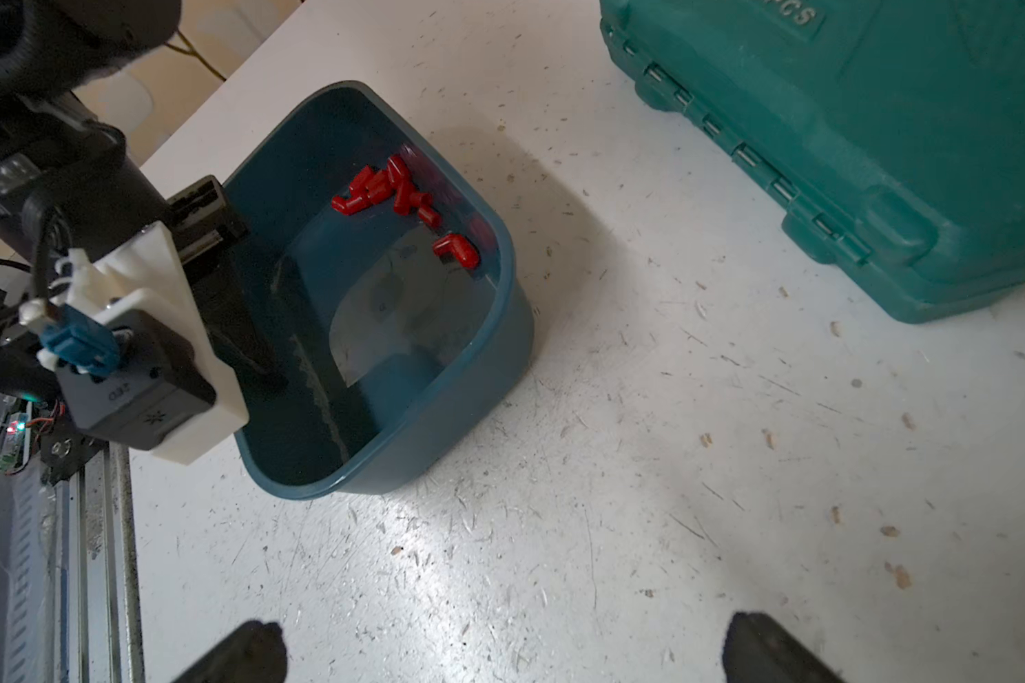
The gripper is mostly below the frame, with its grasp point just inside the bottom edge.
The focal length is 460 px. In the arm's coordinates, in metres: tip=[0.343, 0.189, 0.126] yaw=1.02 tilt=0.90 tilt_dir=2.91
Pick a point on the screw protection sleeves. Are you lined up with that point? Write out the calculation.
Screw protection sleeves: pixel (406, 195)
Spot straight below the gripper: (599, 615)
Gap right in the image ≈ -0.109 m
Gap up in the image ≈ 0.236 m
Image right, in the arm's axes = (cos(yaw), sin(yaw)) = (cos(1.02), sin(1.02)) = (0.523, 0.852)
Image up, in the arm's axes = (-sin(yaw), cos(yaw)) = (-0.852, 0.523)
Move = gap right × image right + gap up × image up = -0.109 × (0.523, 0.852) + 0.236 × (-0.852, 0.523) = (-0.258, 0.031) m
Target = tip + move = (0.343, 0.189) + (-0.258, 0.031) = (0.085, 0.220) m
Distance to move = √((-0.258)² + 0.031²) = 0.260 m
Lined up (within 0.02 m)? 0.260 ≥ 0.02, so no
